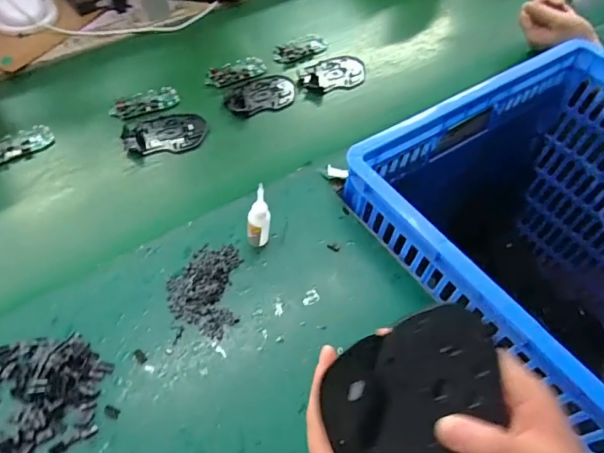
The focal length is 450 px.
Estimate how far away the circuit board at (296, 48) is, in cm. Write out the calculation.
Endpoints: (273, 59), (326, 43)
Actual size ≈ 9.3 cm
Size in pixels = √((326 − 273)² + (59 − 43)²) = 55 px
Depth = focal length × actual size / size in pixels = 450 × 9.3 / 55 = 76.1 cm
